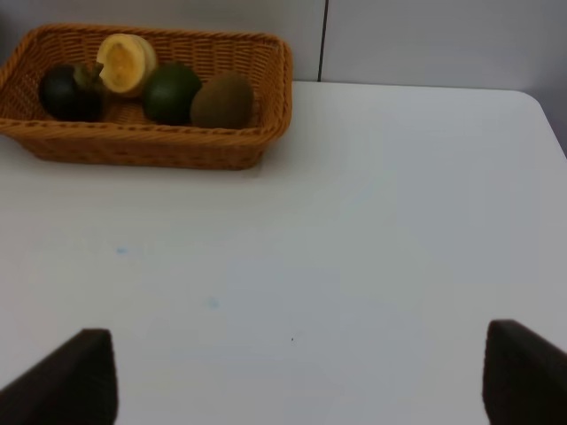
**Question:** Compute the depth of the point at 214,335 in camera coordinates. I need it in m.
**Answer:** Somewhere near 0.421 meters.

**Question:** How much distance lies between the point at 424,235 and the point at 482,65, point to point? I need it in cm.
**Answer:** 26.2 centimeters

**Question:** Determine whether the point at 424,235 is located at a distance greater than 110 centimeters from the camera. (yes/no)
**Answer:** no

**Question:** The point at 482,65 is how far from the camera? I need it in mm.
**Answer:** 636 millimeters or so.

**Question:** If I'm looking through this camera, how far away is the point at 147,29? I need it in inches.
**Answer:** It's about 23.7 inches away.

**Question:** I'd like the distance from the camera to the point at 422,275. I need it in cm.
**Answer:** Its depth is about 46.6 centimeters.

